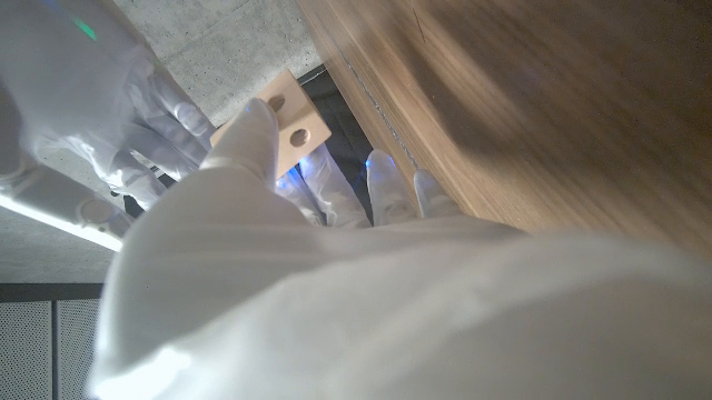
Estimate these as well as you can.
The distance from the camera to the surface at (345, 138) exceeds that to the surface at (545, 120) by 59 centimeters.
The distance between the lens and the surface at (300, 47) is 77 centimeters.
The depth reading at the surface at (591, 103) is 9 centimeters.
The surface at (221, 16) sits 62 centimeters from the camera.
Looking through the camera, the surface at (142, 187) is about 18 centimeters away.
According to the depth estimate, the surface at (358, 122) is 66 centimeters from the camera.
